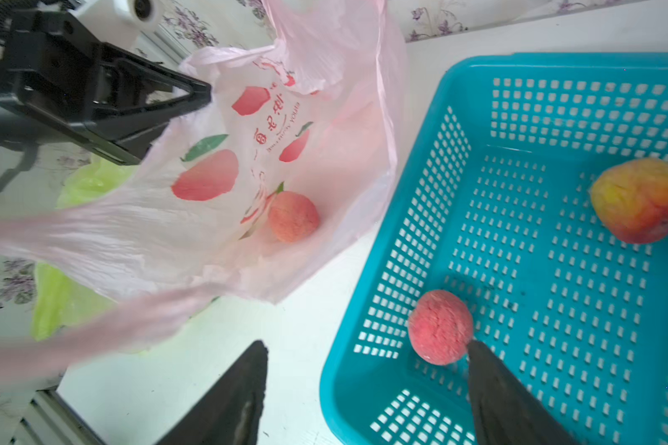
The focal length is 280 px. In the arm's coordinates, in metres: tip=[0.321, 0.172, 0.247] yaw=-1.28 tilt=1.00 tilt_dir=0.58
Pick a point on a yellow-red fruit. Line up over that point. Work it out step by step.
Yellow-red fruit: at (647, 199)
Going straight down, the gripper lands at: (450, 354)
Offset right in the image ≈ 0.172 m
Offset up in the image ≈ 0.106 m
Image right, in the arm's axes = (cos(yaw), sin(yaw)) = (cos(-1.28), sin(-1.28)) = (0.287, -0.958)
Image up, in the arm's axes = (-sin(yaw), cos(yaw)) = (0.958, 0.287)
Move = offset right × image right + offset up × image up = 0.172 × (0.287, -0.958) + 0.106 × (0.958, 0.287) = (0.151, -0.134) m
Goal = tip + move = (0.321, 0.172) + (0.151, -0.134) = (0.472, 0.038) m
Length of the move = √(0.151² + (-0.134)²) = 0.202 m
Lined up to begin with (within 0.02 m)? 0.202 ≥ 0.02, so no
